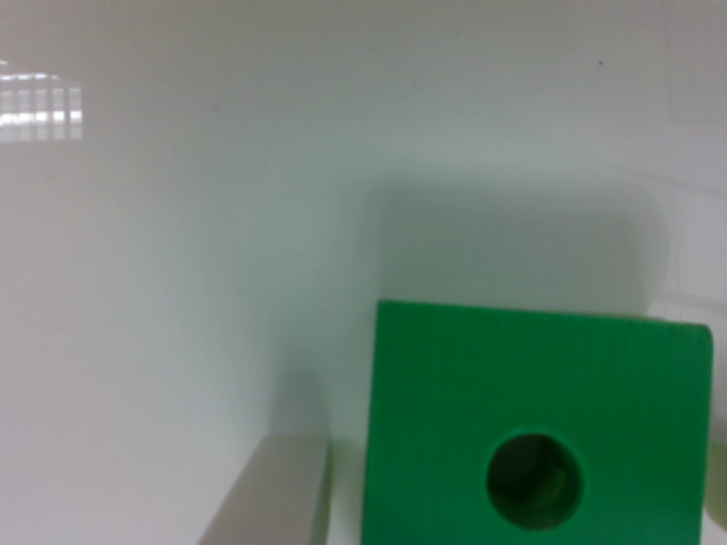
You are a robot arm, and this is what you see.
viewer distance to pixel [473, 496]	121 mm
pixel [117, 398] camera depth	151 mm
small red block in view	N
